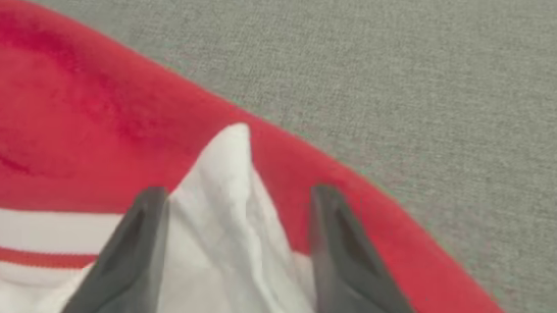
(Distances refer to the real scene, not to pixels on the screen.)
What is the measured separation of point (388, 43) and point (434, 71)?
0.079 ft

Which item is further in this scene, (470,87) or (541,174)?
(470,87)

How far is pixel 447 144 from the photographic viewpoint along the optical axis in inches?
6.90

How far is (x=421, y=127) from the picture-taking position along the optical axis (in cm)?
18.0

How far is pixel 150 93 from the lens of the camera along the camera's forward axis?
0.12 metres

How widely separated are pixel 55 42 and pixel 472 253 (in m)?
0.13

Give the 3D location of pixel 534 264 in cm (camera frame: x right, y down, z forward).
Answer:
(7.0, 3.0, 14.6)

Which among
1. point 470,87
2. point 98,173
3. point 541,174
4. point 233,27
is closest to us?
point 98,173

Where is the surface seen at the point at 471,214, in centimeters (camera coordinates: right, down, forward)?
(5.7, 1.7, 15.6)

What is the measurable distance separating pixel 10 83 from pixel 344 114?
10.9cm

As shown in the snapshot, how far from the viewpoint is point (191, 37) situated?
0.690 ft

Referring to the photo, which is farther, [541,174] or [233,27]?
[233,27]

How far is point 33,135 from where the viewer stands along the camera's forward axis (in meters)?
0.12

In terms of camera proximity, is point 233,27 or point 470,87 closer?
point 470,87

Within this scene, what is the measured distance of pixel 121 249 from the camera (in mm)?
86

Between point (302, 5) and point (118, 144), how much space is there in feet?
0.46

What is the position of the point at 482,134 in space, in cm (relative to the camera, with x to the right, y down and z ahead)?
(6.9, -0.8, 18.0)

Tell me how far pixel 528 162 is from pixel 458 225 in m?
0.04

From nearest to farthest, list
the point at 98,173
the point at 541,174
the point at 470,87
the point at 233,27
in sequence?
the point at 98,173
the point at 541,174
the point at 470,87
the point at 233,27

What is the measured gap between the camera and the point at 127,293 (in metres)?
0.08

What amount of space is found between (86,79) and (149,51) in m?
0.08

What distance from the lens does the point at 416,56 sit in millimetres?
209

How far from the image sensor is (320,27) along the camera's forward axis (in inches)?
8.68
